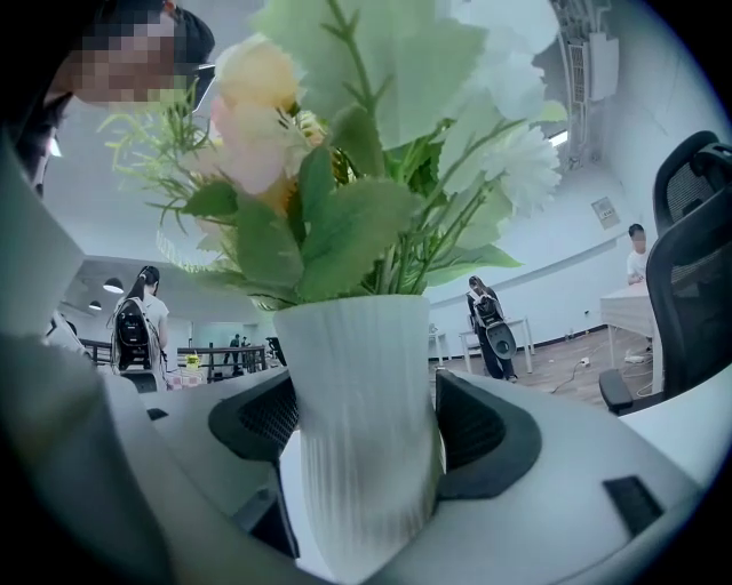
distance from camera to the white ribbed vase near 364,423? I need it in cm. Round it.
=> Approximately 6 centimeters.
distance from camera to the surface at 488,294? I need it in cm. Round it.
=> Approximately 205 centimeters.
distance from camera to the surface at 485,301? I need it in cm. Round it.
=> Approximately 201 centimeters.
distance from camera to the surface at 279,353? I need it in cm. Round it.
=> Approximately 183 centimeters.
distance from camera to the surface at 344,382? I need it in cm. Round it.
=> Approximately 7 centimeters.
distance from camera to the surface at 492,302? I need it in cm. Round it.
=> Approximately 195 centimeters.
